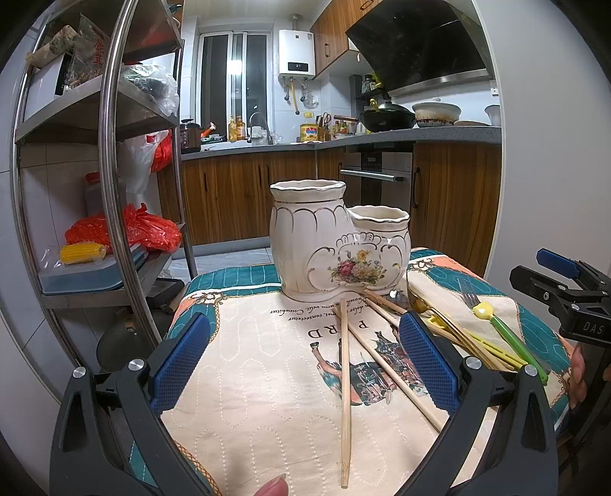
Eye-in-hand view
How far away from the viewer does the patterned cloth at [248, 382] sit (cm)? 16.1 centimetres.
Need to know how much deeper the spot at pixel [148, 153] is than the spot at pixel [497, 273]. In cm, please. 40.0 centimetres.
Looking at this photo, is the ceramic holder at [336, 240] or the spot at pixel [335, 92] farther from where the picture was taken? The spot at pixel [335, 92].
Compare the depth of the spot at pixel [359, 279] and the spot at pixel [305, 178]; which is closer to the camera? The spot at pixel [359, 279].
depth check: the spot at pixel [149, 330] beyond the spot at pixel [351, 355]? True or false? True.
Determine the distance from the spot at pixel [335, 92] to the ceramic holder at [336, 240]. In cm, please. 212.8 centimetres.
